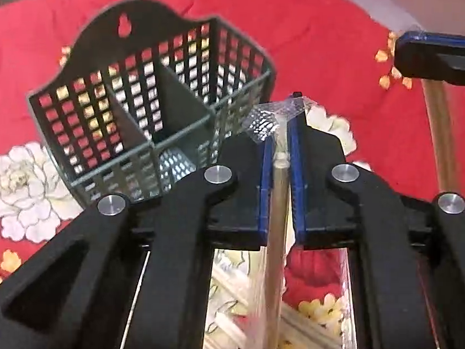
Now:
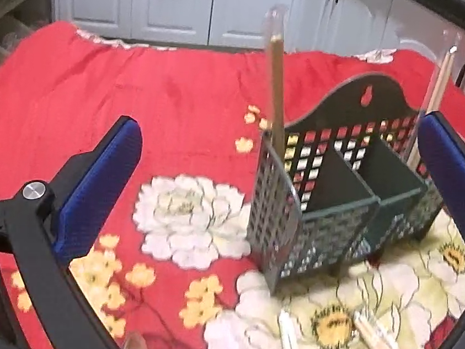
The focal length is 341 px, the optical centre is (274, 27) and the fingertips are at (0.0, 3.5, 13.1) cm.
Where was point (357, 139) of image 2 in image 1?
[137, 71]
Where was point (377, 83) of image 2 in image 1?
[132, 8]
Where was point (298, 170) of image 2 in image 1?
[88, 118]
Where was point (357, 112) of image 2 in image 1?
[121, 44]
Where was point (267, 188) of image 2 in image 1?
[52, 151]
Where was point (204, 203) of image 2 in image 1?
[36, 170]
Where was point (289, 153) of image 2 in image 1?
[68, 107]
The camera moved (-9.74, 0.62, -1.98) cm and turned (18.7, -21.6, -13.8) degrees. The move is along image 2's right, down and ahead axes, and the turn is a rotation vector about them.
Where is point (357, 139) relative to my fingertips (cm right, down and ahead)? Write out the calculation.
In image 1: (137, 71)
Lens distortion: too large to triangulate
Depth ≈ 27.5 cm
Right of the camera ≈ 7.1 cm
Down from the camera ≈ 9.6 cm
Offset = (right, down, depth) − fingertips = (7.1, 9.6, 27.5) − (0.0, 3.5, 13.1) = (7.1, 6.1, 14.4) cm
Is that point where the fingertips would close? no
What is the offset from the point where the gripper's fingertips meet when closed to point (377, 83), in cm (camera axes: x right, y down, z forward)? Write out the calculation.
In image 1: (132, 8)
Lens distortion: too large to triangulate
Depth ≈ 26.0 cm
Right of the camera ≈ 8.2 cm
Down from the camera ≈ 4.4 cm
Offset = (right, down, depth) − fingertips = (8.2, 4.4, 26.0) − (0.0, 3.5, 13.1) = (8.2, 0.9, 12.9) cm
Is that point where the fingertips would close? no
